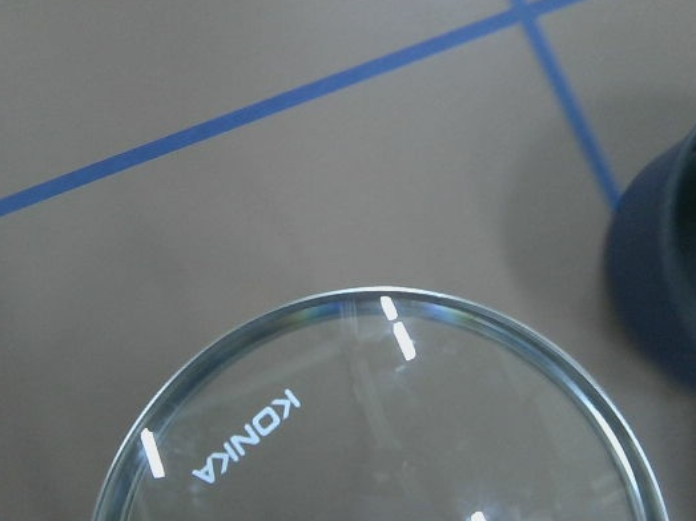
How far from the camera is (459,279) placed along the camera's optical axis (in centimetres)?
35.0

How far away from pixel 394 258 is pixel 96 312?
171mm

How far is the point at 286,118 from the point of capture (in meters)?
0.36

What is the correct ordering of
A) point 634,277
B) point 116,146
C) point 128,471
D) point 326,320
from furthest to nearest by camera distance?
1. point 116,146
2. point 634,277
3. point 326,320
4. point 128,471

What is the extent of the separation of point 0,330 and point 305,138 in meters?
0.20

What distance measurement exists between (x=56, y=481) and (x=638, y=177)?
1.184 ft

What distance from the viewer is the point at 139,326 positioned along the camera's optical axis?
1.138 feet

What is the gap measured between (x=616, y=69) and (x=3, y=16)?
370 mm

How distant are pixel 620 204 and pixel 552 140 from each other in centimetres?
5.3

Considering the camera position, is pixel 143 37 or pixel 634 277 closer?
pixel 634 277

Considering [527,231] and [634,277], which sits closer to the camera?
[634,277]

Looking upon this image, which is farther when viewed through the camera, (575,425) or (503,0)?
(503,0)

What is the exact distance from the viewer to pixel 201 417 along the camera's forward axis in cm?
22.3

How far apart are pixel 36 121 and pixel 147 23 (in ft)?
0.29

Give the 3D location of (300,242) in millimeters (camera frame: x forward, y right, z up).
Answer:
(354, -27, 10)

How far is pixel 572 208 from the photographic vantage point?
35.6cm

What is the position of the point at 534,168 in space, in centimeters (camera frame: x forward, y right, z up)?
(36.0, 10.8, 5.4)

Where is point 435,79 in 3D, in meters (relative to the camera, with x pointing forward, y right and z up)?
(0.368, 0.052, 0.108)

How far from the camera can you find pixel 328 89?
1.207 feet

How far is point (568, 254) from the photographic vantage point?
35.2 cm

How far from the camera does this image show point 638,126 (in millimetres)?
364

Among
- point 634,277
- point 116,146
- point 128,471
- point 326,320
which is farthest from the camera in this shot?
point 116,146

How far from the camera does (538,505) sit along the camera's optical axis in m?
0.23
